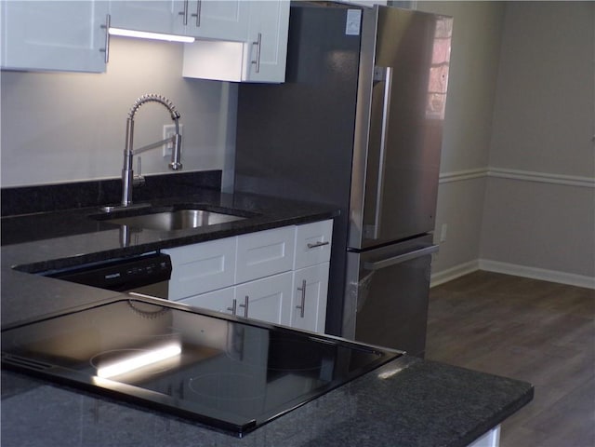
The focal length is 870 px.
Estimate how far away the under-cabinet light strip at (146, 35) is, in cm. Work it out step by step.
Opposite edges: (108, 31), (194, 41)
Actual span ≈ 30.0 cm
Apparent span = √((194 − 108)² + (41 − 31)²) = 87 px
Depth = focal length × actual span / apparent span = 870 × 30.0 / 87 = 300.0 cm
